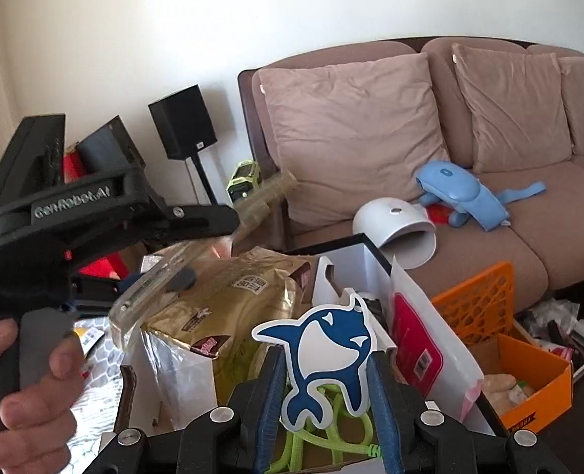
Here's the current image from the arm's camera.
<question>distance from point (324, 344) to point (380, 119)? I need it in cm. Roughly is fine. Digits only.</question>
<answer>87</answer>
<question>depth of point (324, 344)
I need it in cm. Roughly is fine. Digits only.</question>
<answer>12</answer>
<question>From the camera's viewpoint, is point (380, 119) closer in than point (208, 377)? Return a boolean.</question>
<answer>false</answer>
<question>From the camera, how far is point (92, 361)? I need it in cm. Roughly is fine. Digits only.</question>
<answer>39</answer>
<question>Is it point (528, 411) or point (195, 127) that's farther from the camera?</question>
<answer>point (195, 127)</answer>
<question>Can you tell how far point (477, 165) is from the camera? I need it in cm. Roughly is fine. Digits only.</question>
<answer>93</answer>
